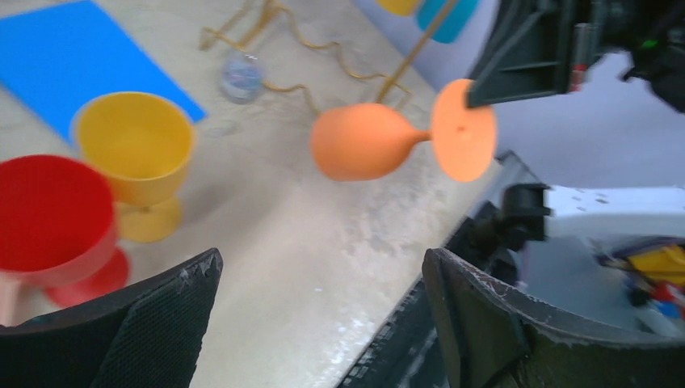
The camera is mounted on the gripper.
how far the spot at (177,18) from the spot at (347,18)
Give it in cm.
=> Roughly 35.7 cm in a straight line.
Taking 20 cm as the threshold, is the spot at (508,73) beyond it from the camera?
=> Yes.
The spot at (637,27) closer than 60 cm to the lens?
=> Yes.
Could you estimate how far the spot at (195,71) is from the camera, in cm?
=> Estimated at 51.9 cm.
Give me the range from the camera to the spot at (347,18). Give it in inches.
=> Its depth is about 29.7 in.
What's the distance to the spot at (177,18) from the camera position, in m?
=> That's 0.548 m.
